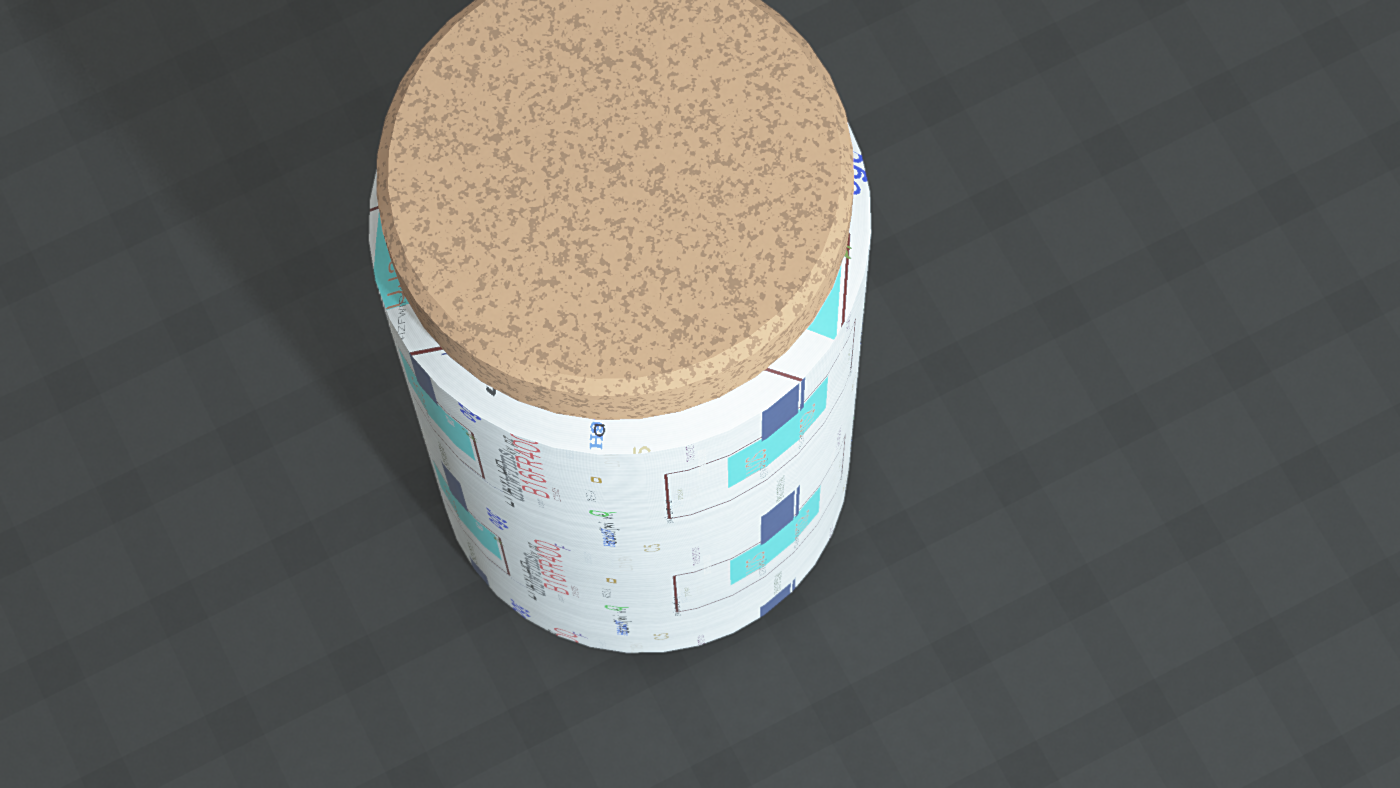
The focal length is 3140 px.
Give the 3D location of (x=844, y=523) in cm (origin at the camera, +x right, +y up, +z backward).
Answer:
(2.8, -2.5, -61.0)

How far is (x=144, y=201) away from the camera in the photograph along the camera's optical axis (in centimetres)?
63.5

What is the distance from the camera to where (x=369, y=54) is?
0.646m

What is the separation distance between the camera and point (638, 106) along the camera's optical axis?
48.1cm

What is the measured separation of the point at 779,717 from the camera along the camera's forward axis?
59.8 cm

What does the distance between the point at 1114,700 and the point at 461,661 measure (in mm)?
125

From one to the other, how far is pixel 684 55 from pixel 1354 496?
0.640 feet

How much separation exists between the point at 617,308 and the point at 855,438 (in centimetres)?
15.4

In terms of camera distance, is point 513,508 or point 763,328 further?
point 513,508

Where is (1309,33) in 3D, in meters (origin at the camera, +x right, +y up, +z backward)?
(0.125, 0.074, -0.644)

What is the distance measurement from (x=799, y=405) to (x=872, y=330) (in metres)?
0.128

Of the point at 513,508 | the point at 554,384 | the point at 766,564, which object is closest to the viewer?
the point at 554,384

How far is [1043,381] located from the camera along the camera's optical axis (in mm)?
620

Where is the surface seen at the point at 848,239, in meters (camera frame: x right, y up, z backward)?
(0.023, 0.024, -0.492)

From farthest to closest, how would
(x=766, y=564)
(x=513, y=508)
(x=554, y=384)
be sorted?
(x=766, y=564)
(x=513, y=508)
(x=554, y=384)

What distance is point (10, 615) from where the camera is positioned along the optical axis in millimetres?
607

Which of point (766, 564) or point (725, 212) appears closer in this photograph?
point (725, 212)

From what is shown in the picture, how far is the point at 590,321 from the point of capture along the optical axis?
1.541 feet

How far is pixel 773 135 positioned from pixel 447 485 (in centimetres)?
11.1

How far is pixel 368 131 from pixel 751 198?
0.597 ft

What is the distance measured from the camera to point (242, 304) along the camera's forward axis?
2.059 ft

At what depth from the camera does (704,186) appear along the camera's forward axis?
47.7cm

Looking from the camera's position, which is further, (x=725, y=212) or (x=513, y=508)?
(x=513, y=508)
